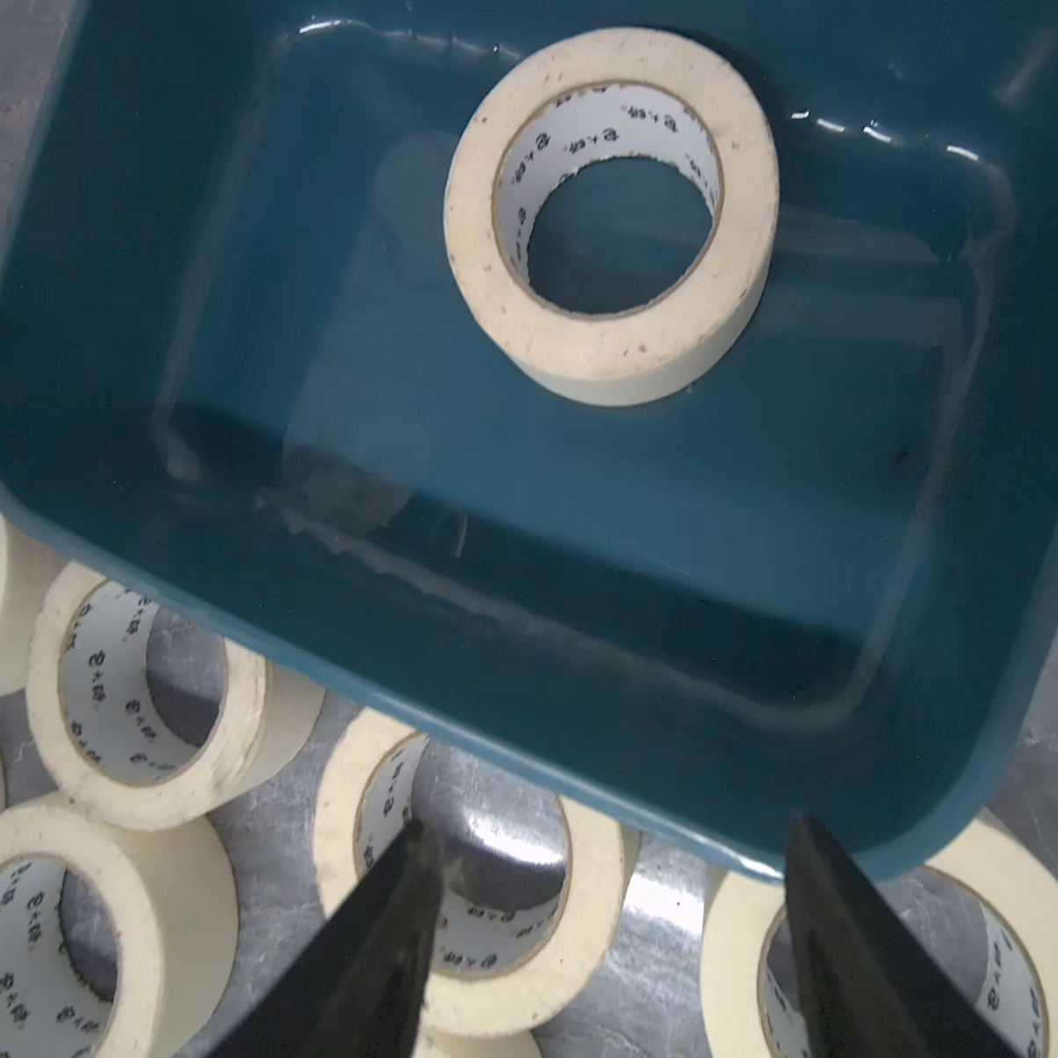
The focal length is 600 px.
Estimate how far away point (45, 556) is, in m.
0.274
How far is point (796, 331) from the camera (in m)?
0.226
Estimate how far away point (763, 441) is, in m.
0.226
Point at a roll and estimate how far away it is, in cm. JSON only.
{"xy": [618, 93], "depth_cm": 20.6}
